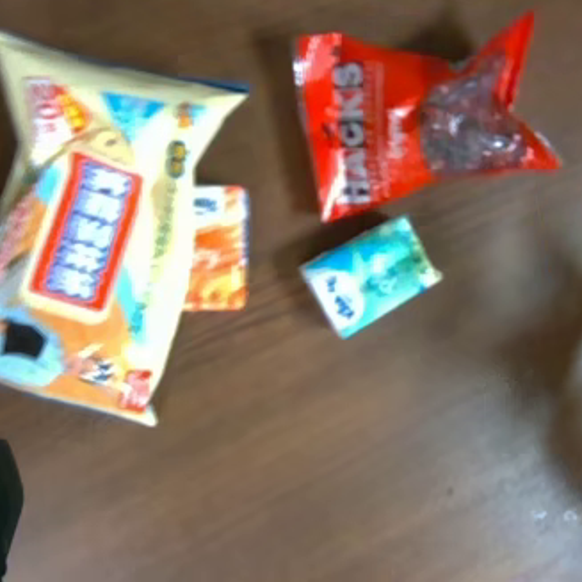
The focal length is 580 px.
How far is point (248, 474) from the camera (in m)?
0.383
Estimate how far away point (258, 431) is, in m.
0.383
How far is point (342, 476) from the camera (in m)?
0.394
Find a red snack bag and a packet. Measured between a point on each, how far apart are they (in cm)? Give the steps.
Red snack bag: pixel (410, 121), depth ~ 34.7 cm
Packet: pixel (59, 330), depth ~ 32.2 cm
Offset across the image ~ 23.5 cm
Depth offset = 34.7 - 32.2 = 2.5 cm
Straight-line distance = sqrt(offset across the image**2 + depth offset**2) = sqrt(23.5**2 + 2.5**2) = 23.6 cm
